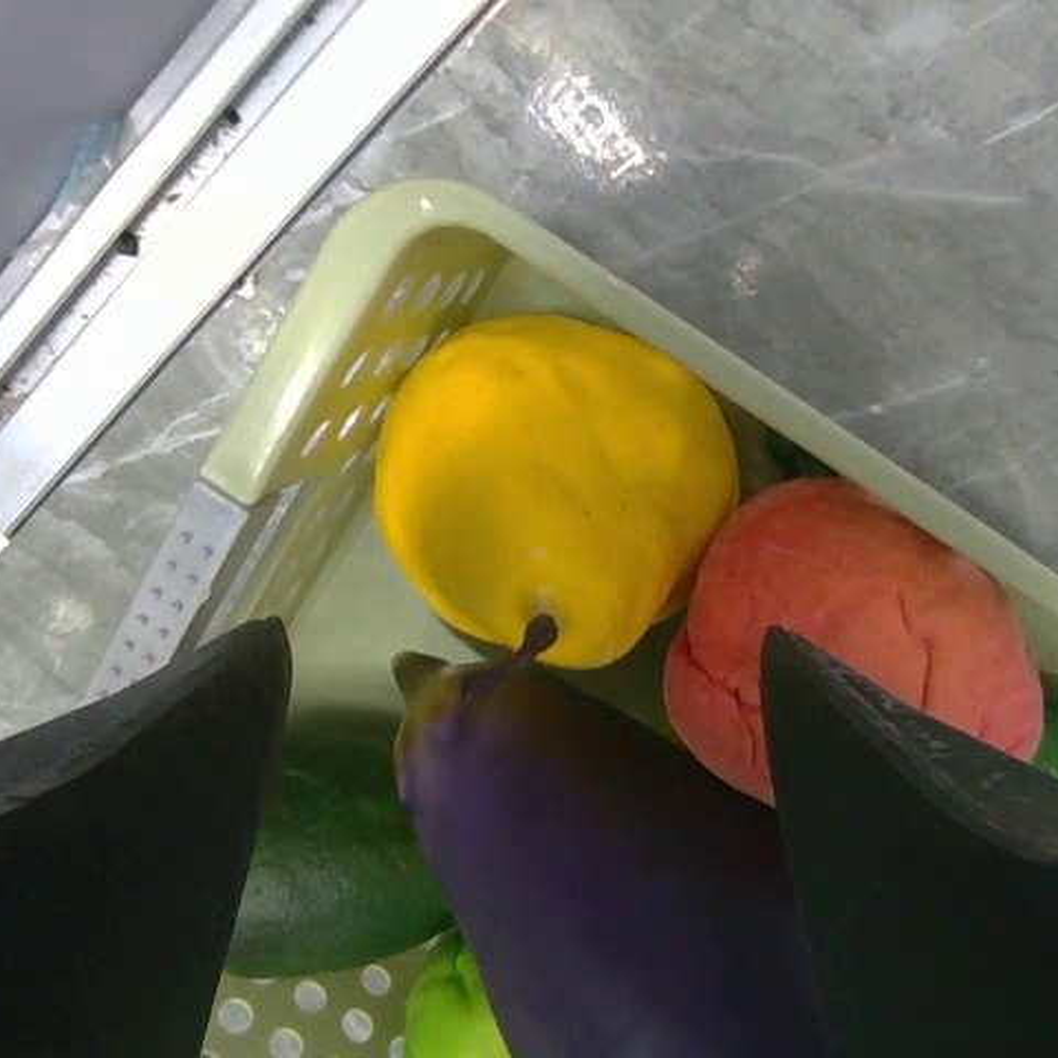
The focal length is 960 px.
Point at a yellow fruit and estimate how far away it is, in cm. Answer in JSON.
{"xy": [554, 450], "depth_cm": 16.3}
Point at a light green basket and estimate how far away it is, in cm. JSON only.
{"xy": [404, 230], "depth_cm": 14.3}
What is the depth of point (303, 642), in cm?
25.9
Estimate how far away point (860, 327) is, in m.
0.22
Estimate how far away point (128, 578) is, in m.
0.26
